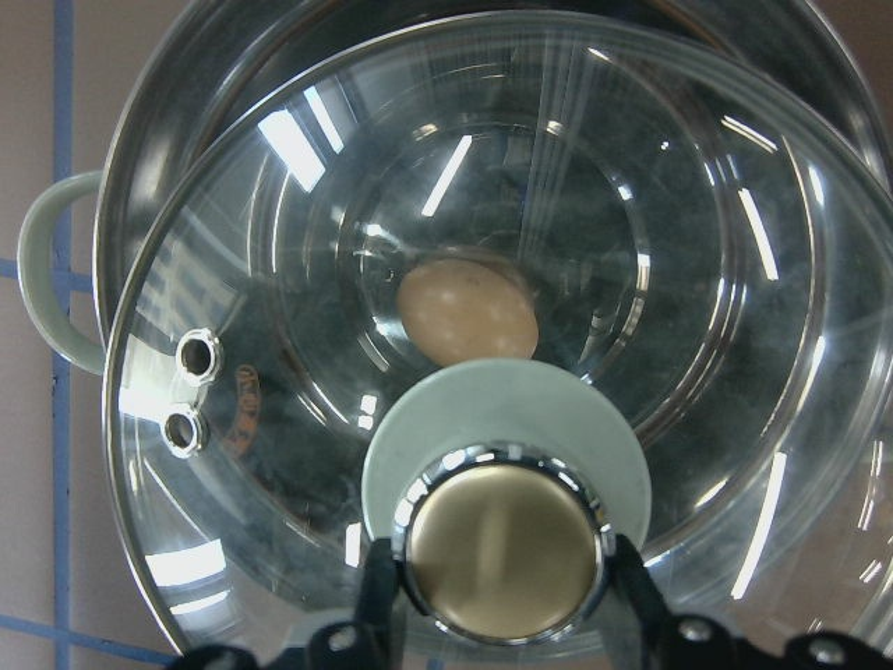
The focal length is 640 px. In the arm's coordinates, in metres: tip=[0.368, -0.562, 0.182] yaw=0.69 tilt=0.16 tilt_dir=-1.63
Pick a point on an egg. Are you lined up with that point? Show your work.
Egg: pixel (463, 310)
Spot straight below the gripper: (498, 573)
Error right in the picture ≈ -0.019 m
Error up in the picture ≈ 0.047 m
Picture right, in the arm's axes = (cos(yaw), sin(yaw)) = (cos(0.69), sin(0.69)) = (0.771, 0.637)
Picture up, in the arm's axes = (-sin(yaw), cos(yaw)) = (-0.637, 0.771)
Move = error right × picture right + error up × picture up = -0.019 × (0.771, 0.637) + 0.047 × (-0.637, 0.771) = (-0.045, 0.024) m
Goal = tip + move = (0.368, -0.562) + (-0.045, 0.024) = (0.323, -0.538) m
Length of the move = √((-0.045)² + 0.024²) = 0.051 m
Lined up (within 0.02 m)? 0.051 ≥ 0.02, so no
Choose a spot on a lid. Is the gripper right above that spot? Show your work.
Lid: pixel (616, 191)
Spot straight below the gripper: (498, 573)
Error right in the picture ≈ 0.042 m
Error up in the picture ≈ 0.092 m
Picture right, in the arm's axes = (cos(yaw), sin(yaw)) = (cos(0.69), sin(0.69)) = (0.771, 0.637)
Picture up, in the arm's axes = (-sin(yaw), cos(yaw)) = (-0.637, 0.771)
Move = error right × picture right + error up × picture up = 0.042 × (0.771, 0.637) + 0.092 × (-0.637, 0.771) = (-0.026, 0.098) m
Goal = tip + move = (0.368, -0.562) + (-0.026, 0.098) = (0.342, -0.464) m
Length of the move = √((-0.026)² + 0.098²) = 0.101 m
Lined up (within 0.02 m)? 0.101 ≥ 0.02, so no
